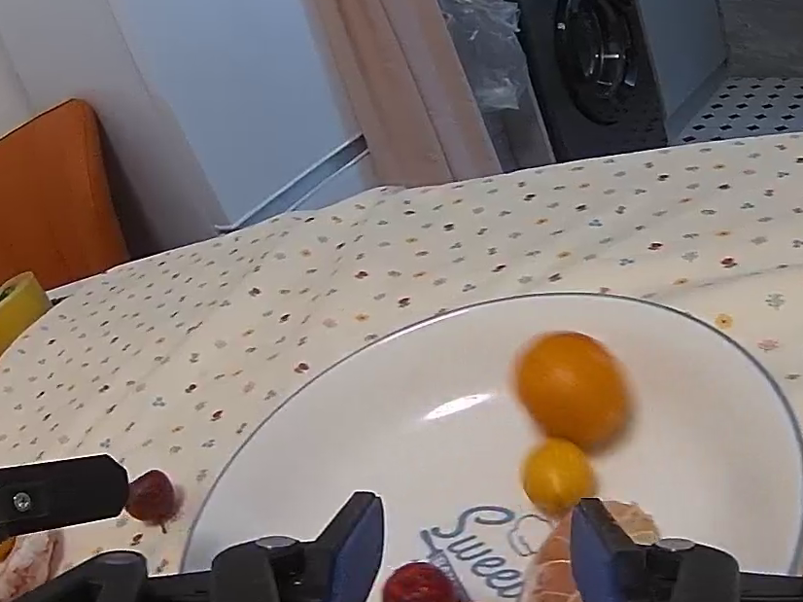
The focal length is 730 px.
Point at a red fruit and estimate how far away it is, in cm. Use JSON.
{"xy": [417, 588], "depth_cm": 21.2}
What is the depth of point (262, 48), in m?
1.086
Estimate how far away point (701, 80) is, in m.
2.358
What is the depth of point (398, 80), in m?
1.242
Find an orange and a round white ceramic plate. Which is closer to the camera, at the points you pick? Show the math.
Orange: pixel (575, 395), depth ~ 24.8 cm
Round white ceramic plate: pixel (417, 417), depth ~ 29.3 cm
Comparison: 24.8 < 29.3
Closer to the camera: orange
